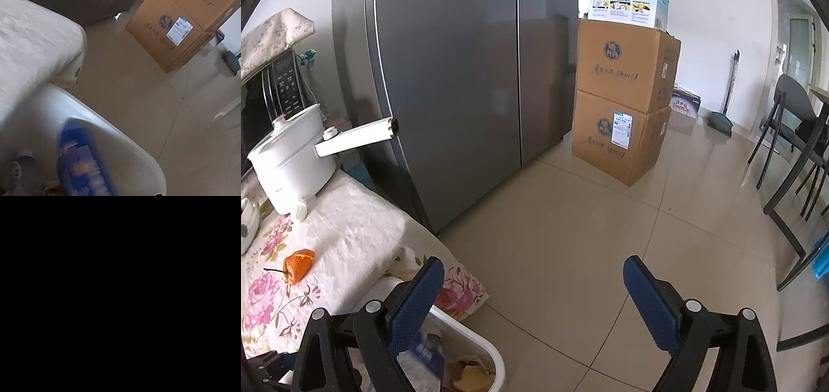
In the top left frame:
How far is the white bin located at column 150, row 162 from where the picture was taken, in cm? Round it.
25 centimetres

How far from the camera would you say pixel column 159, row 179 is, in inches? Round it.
10 inches

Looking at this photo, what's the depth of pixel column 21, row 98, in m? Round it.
0.15 metres

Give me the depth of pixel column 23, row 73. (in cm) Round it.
16 centimetres

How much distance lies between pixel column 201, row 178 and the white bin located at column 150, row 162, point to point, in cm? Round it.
61 centimetres

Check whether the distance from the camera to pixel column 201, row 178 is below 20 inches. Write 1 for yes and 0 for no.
0

